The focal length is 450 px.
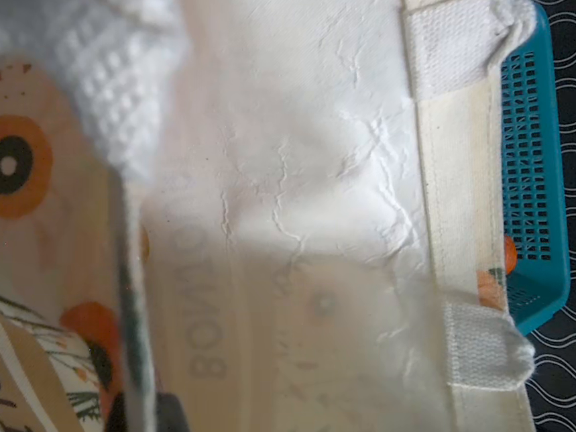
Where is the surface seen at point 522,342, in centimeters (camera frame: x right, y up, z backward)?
(11.5, -6.1, -29.0)

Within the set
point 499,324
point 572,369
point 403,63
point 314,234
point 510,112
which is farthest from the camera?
point 572,369

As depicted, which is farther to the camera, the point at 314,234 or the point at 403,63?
the point at 314,234

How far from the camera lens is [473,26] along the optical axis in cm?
21.5

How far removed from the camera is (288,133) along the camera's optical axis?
265 millimetres

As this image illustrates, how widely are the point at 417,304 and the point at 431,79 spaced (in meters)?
0.10

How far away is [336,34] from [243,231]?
107 millimetres

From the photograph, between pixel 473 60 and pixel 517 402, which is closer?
pixel 473 60

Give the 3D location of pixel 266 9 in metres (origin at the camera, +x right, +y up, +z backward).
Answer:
(-0.012, 0.099, -0.233)

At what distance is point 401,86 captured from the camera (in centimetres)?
23.8

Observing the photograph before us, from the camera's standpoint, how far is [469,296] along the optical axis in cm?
25.9

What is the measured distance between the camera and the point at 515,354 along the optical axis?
0.28m

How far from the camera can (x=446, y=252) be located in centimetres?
24.1

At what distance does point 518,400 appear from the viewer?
11.52 inches

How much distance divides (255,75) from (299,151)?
0.05 metres

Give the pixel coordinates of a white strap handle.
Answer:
[118, 21]

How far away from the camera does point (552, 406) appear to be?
0.79 meters

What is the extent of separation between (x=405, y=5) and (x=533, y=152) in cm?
54.7
